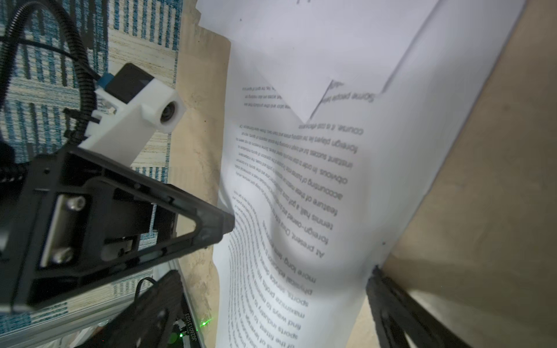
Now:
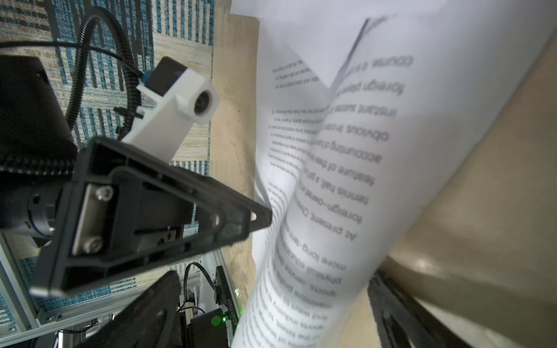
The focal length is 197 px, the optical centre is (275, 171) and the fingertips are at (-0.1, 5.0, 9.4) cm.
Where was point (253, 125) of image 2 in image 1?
[220, 135]
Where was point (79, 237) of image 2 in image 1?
[48, 248]
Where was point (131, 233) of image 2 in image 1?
[101, 242]
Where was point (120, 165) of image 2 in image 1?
[96, 175]
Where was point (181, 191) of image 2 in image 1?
[158, 200]
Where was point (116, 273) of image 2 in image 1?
[89, 282]
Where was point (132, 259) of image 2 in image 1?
[103, 268]
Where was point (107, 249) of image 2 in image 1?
[78, 260]
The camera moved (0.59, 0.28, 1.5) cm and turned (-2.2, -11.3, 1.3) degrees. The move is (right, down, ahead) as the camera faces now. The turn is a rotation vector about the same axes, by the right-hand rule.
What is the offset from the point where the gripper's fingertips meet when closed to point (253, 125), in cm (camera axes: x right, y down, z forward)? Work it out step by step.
Match in image 1: (220, 135)
Lens distortion: small
Corrected for the turn = (220, 135) rotated by (2.2, 11.3, -1.3) degrees = (259, 129)
Disparity in x = 259 - 253 = 6 px, too small to triangulate
Depth by eye: about 22.0 cm
Right of the camera: about -2.4 cm
Down from the camera: about -4.9 cm
Offset = (right, down, depth) - fingertips = (-2.4, -4.9, 22.0) - (-0.1, 5.0, 9.4) = (-2.3, -9.9, 12.6) cm
Between the fingers? no
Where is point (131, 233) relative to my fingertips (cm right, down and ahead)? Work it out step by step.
Match in image 1: (101, 242)
Lens distortion: small
Corrected for the turn = (101, 242) rotated by (2.2, 11.3, -1.3) degrees = (163, 228)
Disparity in x = 163 - 131 = 32 px
Pixels from centre = 163 - 275 = -112 px
Depth = (focal length * move right - pixels from centre * move ahead) / disparity = (197 * 0.59 - (-112) * 1.5) / 32 = (116.23 - (-168)) / 32 = 284.23 / 32 = 8.9 cm
Right of the camera: about -6.5 cm
Down from the camera: about 2.6 cm
Offset = (right, down, depth) - fingertips = (-6.5, 2.6, 8.9) - (-0.1, 5.0, 9.4) = (-6.4, -2.4, -0.5) cm
Between the fingers? no
